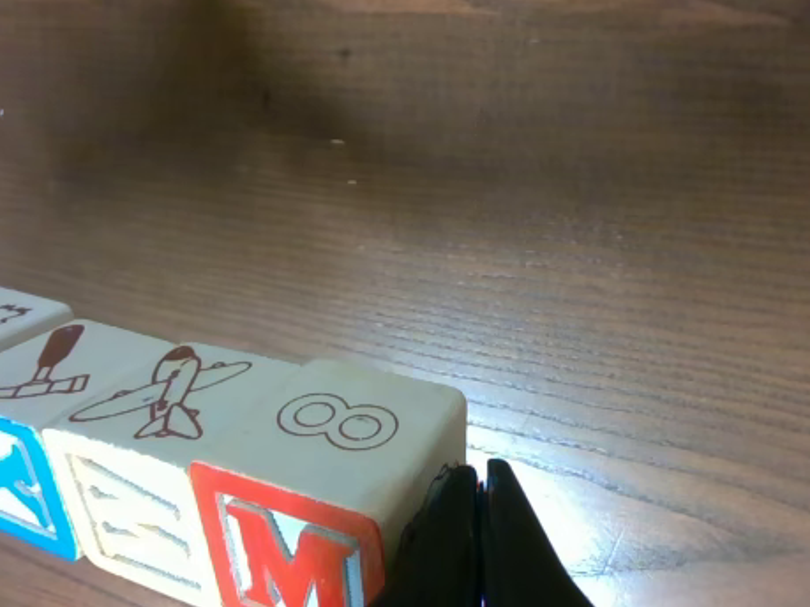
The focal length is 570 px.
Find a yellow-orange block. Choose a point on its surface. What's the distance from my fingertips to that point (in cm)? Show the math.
Where the fingertips would meet: pixel (463, 511), depth ~ 9.5 cm
Yellow-orange block: pixel (127, 505), depth ~ 9.1 cm
Forward = object depth - fingertip depth = 9.1 - 9.5 = -0.4 cm
Right of the fingertips ~ -5.3 cm
Down from the fingertips ~ -0.2 cm
Distance = sqrt(forward**2 + right**2 + down**2) = sqrt((-0.4)**2 + (-5.3)**2 + (-0.2)**2) = 5.3 cm
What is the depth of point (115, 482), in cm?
9.0
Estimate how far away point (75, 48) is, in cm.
25.1
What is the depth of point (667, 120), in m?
0.198
